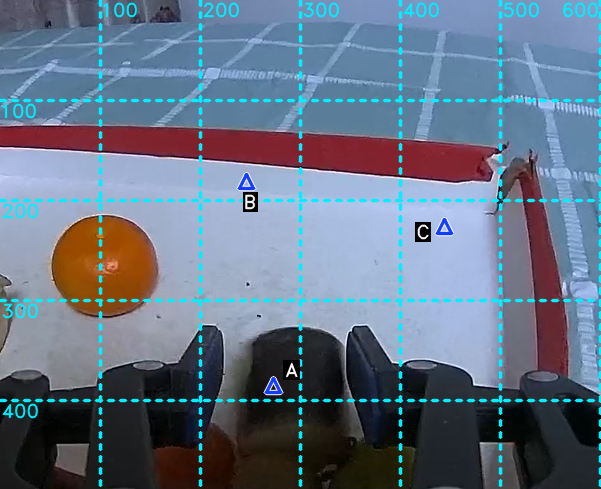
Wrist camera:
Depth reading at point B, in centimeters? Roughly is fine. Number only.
29
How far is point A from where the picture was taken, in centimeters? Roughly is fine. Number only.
16
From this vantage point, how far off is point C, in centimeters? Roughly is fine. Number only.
26
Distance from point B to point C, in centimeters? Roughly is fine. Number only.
10
